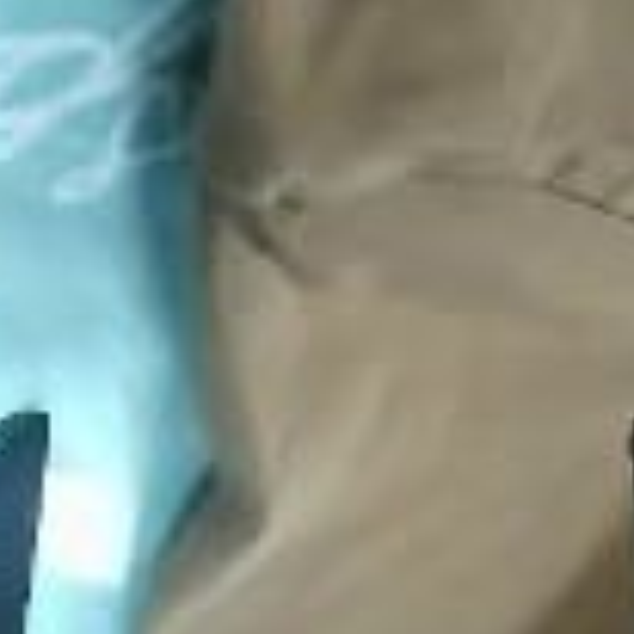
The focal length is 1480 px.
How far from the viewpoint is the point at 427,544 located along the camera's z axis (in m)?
0.270

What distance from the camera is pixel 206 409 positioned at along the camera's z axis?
0.717ft

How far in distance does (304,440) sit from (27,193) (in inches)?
2.86

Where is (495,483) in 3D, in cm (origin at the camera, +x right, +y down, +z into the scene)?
(3.3, 3.0, 27.1)

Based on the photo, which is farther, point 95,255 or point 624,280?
point 624,280

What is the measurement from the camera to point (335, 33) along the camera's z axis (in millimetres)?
193

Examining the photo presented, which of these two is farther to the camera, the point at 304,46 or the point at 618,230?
the point at 618,230

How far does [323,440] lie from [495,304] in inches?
1.42

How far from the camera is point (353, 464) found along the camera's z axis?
0.804 feet

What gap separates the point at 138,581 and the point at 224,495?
0.74 inches

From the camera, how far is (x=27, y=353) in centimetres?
19.4

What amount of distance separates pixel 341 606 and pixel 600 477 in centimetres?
6.0

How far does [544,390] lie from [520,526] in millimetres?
34

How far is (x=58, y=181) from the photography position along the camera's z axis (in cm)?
18.2

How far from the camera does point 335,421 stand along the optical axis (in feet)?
0.775

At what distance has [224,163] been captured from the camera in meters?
0.193

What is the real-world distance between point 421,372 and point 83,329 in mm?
66

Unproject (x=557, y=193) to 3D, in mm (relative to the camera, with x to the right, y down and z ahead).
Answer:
(39, -20, 237)

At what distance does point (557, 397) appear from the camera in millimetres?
268

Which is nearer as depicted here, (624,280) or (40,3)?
(40,3)

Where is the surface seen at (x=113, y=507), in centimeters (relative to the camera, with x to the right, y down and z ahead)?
(-3.0, 2.8, 22.0)
